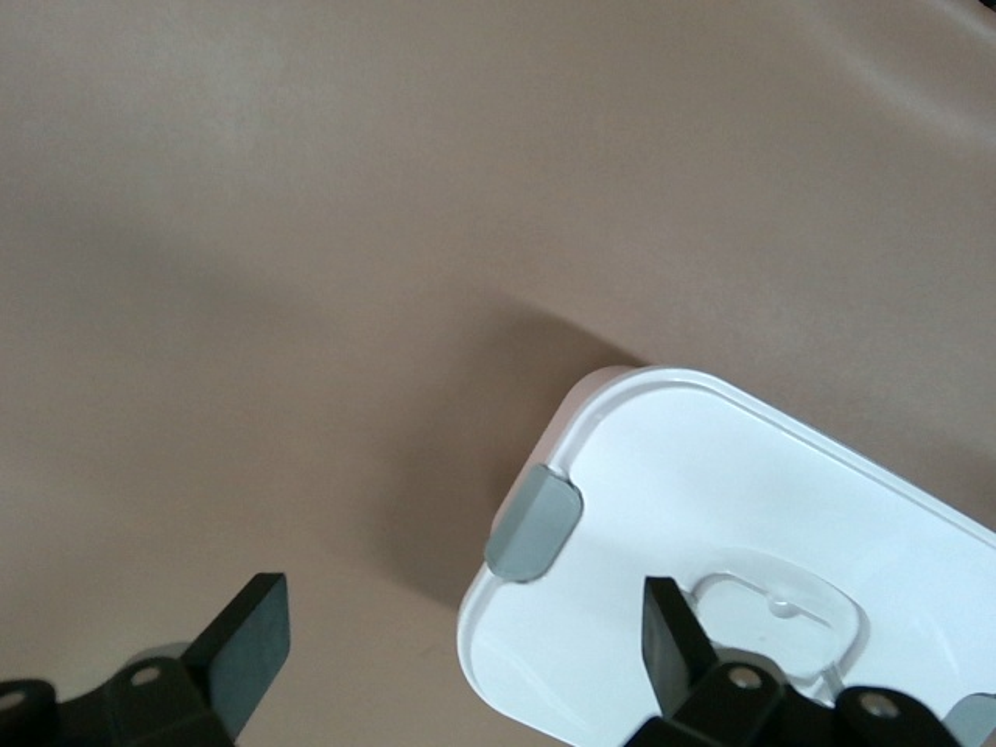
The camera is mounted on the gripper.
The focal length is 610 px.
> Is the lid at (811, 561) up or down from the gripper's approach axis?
down
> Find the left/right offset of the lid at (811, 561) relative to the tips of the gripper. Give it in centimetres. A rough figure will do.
right: 19cm
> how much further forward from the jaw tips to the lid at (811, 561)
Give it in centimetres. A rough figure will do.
around 18cm
